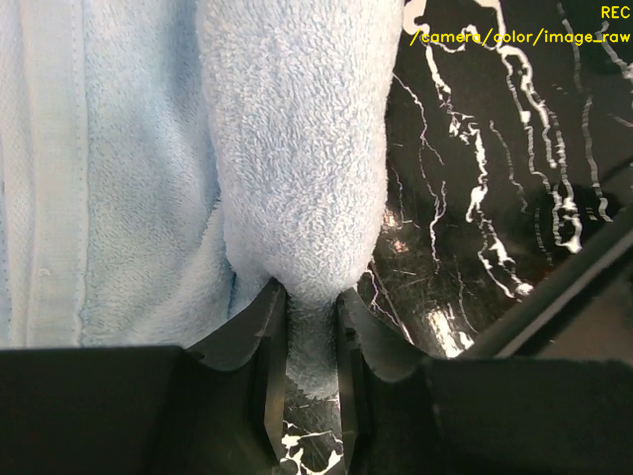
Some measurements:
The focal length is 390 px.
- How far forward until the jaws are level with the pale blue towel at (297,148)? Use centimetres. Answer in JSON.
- {"result_cm": 1.0}
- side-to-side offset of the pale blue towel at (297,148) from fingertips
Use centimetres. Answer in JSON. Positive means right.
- {"right_cm": -0.4}
